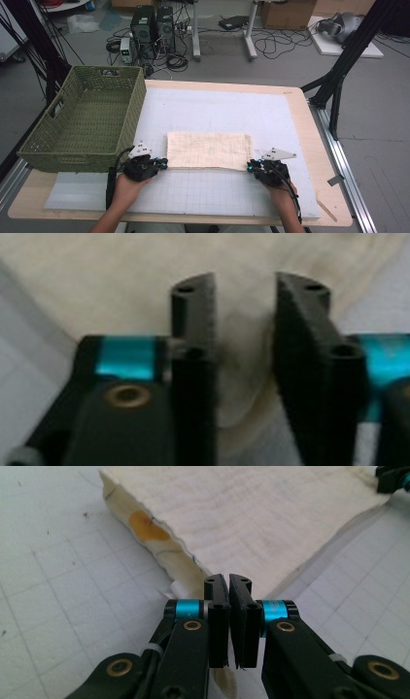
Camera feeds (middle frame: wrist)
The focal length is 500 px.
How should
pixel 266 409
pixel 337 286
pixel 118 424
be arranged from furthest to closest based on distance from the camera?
pixel 337 286 → pixel 266 409 → pixel 118 424

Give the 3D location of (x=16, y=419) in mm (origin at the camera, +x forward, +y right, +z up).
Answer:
(111, -42, -15)

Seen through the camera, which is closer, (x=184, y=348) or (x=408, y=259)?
(x=184, y=348)

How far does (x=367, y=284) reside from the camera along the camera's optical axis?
12.4 centimetres

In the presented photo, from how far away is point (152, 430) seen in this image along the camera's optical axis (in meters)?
0.062

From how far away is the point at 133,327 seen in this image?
0.329 feet

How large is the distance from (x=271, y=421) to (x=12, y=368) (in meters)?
0.062

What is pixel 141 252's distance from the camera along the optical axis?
4.89 inches

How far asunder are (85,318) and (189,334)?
3.5 centimetres

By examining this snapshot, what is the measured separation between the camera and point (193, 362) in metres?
0.072

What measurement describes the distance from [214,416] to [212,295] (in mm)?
24

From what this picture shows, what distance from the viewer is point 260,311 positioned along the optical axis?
0.099 metres

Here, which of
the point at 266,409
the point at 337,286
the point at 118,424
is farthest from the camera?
the point at 337,286

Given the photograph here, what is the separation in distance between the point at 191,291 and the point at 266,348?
0.061 ft

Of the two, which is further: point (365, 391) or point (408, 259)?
point (408, 259)

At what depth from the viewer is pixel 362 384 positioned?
0.240 feet

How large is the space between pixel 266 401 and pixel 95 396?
38 mm

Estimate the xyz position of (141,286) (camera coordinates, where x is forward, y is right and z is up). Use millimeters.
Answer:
(106, -14, 14)

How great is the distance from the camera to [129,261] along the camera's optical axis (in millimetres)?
121

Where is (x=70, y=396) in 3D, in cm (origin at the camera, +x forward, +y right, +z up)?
(7.3, -2.0, -0.7)

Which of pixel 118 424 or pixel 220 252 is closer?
pixel 118 424

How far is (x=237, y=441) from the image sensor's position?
9.9 centimetres
